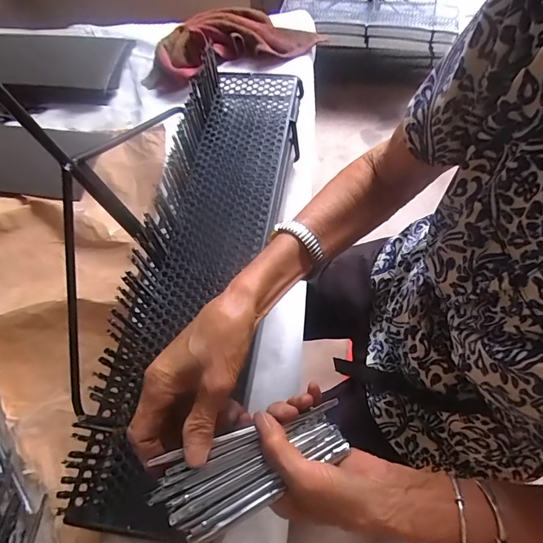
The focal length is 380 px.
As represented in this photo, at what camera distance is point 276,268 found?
0.340 metres

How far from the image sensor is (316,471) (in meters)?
0.266

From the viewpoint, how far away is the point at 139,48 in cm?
82.0

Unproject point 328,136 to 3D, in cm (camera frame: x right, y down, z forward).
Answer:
(23.2, -52.5, 151.6)

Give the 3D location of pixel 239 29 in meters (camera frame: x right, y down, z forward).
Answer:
(-0.057, -0.469, 0.788)

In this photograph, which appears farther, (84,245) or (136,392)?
(84,245)

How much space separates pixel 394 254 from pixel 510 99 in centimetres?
33.3

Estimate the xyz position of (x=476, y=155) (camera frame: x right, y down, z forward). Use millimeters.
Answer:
(154, -86, 276)

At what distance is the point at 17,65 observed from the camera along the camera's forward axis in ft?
3.068

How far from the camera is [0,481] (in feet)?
1.535

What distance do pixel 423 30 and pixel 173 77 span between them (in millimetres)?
1205

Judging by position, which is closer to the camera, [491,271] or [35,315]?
[491,271]

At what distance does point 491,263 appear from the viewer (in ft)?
0.890

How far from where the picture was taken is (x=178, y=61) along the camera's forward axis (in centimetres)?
79.7

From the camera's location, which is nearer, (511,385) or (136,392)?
(511,385)

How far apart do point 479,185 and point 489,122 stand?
54 millimetres

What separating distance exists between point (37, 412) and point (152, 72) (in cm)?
61.9

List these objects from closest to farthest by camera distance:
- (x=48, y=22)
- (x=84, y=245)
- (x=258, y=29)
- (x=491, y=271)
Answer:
(x=491, y=271), (x=84, y=245), (x=258, y=29), (x=48, y=22)

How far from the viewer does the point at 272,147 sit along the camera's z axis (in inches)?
20.96

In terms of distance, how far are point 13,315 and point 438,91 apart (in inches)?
22.91

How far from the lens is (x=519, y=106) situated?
0.231m

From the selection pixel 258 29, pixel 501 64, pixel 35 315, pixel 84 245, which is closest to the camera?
pixel 501 64

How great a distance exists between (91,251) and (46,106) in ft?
1.229
